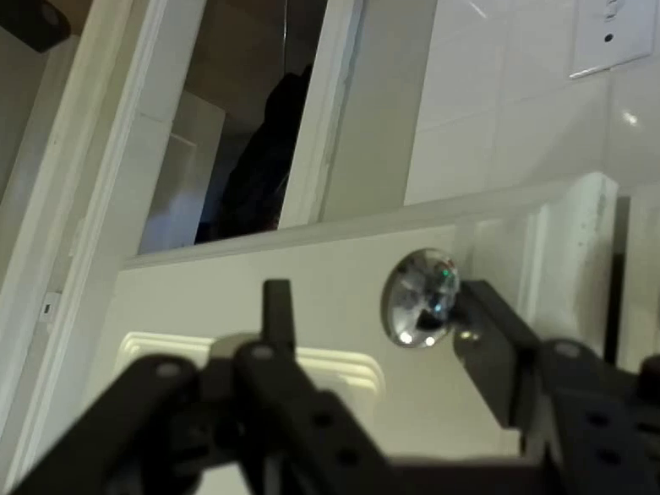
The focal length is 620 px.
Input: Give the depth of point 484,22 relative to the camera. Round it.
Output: Approximately 72 cm.
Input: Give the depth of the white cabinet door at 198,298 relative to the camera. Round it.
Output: Approximately 34 cm.
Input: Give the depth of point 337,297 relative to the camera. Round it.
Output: Approximately 24 cm.
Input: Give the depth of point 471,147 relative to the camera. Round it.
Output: Approximately 68 cm.
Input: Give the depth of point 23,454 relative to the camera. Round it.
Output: Approximately 145 cm.
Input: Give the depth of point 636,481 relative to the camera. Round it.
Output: Approximately 9 cm.
